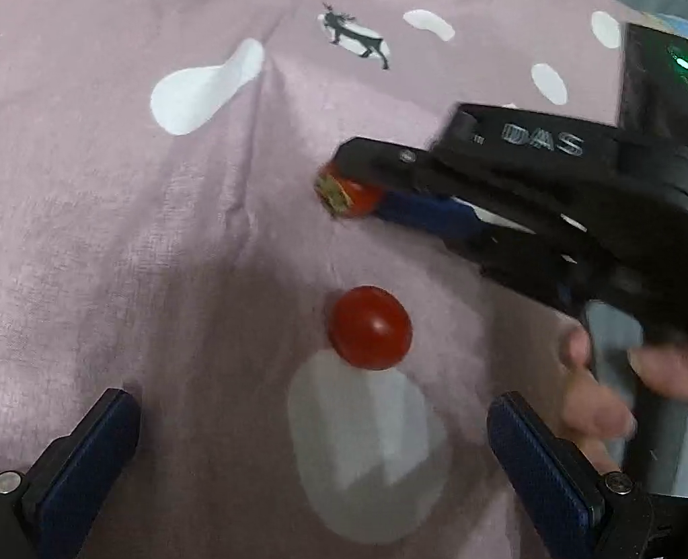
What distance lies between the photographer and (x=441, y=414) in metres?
0.15

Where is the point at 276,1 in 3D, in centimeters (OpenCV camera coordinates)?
(-5.1, -22.7, 28.2)

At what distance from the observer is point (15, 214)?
0.11m

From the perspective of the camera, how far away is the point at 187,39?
207 mm

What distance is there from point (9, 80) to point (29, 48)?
3.2cm

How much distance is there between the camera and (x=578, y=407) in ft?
0.36

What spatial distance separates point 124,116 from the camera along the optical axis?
6.26 inches

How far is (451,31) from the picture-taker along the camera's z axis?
1.436 feet

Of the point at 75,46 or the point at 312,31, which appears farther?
the point at 312,31

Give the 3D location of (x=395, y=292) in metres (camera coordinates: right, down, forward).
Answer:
(0.022, 0.006, 0.178)

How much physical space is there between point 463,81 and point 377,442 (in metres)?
0.35

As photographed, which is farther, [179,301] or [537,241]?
[537,241]

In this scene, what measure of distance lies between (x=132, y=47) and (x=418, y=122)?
0.17 m

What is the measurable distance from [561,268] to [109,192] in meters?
0.18

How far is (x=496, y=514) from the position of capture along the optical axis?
0.14 metres

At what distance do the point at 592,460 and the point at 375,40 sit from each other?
0.35 meters

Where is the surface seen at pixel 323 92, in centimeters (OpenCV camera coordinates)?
(-1.0, -9.6, 19.9)

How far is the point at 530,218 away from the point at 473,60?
0.39 m

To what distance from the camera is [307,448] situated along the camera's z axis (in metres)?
0.12

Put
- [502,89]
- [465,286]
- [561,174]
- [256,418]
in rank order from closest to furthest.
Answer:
[561,174], [256,418], [465,286], [502,89]

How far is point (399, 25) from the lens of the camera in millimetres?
385

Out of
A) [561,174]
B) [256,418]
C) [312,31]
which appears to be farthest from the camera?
[312,31]
